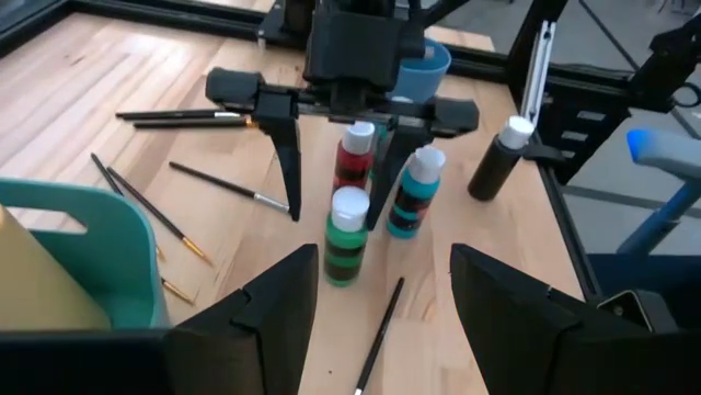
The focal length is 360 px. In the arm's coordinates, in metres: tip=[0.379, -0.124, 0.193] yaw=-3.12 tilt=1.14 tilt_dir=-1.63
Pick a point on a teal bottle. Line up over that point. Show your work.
Teal bottle: at (416, 198)
Going straight down, the gripper lands: below the image
Error right in the image ≈ 0.065 m
Error up in the image ≈ 0.161 m
Image right, in the arm's axes = (cos(yaw), sin(yaw)) = (cos(-3.12), sin(-3.12)) = (-1.000, -0.022)
Image up, in the arm's axes = (-sin(yaw), cos(yaw)) = (0.022, -1.000)
Move = error right · image right + error up · image up = 0.065 · (-1.000, -0.022) + 0.161 · (0.022, -1.000) = (-0.061, -0.162) m
New position = tip + move = (0.379, -0.124) + (-0.061, -0.162) = (0.318, -0.286) m
Distance to move = √((-0.061)² + (-0.162)²) = 0.173 m
Lined up before the move (within 0.02 m)? 0.173 ≥ 0.02, so no
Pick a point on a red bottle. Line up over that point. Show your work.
Red bottle: at (356, 165)
Going straight down, the gripper lands: below the image
Error right in the image ≈ 0.011 m
Error up in the image ≈ 0.189 m
Image right, in the arm's axes = (cos(yaw), sin(yaw)) = (cos(-3.12), sin(-3.12)) = (-1.000, -0.022)
Image up, in the arm's axes = (-sin(yaw), cos(yaw)) = (0.022, -1.000)
Move = error right · image right + error up · image up = 0.011 · (-1.000, -0.022) + 0.189 · (0.022, -1.000) = (-0.007, -0.189) m
New position = tip + move = (0.379, -0.124) + (-0.007, -0.189) = (0.372, -0.313) m
Distance to move = √((-0.007)² + (-0.189)²) = 0.189 m
Lined up before the move (within 0.02 m)? 0.189 ≥ 0.02, so no
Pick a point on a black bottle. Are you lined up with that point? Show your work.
Black bottle: at (498, 159)
Going straight down, the gripper lands: below the image
Error right in the image ≈ 0.160 m
Error up in the image ≈ 0.225 m
Image right, in the arm's axes = (cos(yaw), sin(yaw)) = (cos(-3.12), sin(-3.12)) = (-1.000, -0.022)
Image up, in the arm's axes = (-sin(yaw), cos(yaw)) = (0.022, -1.000)
Move = error right · image right + error up · image up = 0.160 · (-1.000, -0.022) + 0.225 · (0.022, -1.000) = (-0.155, -0.229) m
New position = tip + move = (0.379, -0.124) + (-0.155, -0.229) = (0.224, -0.353) m
Distance to move = √((-0.155)² + (-0.229)²) = 0.277 m
Lined up (within 0.02 m)? 0.277 ≥ 0.02, so no
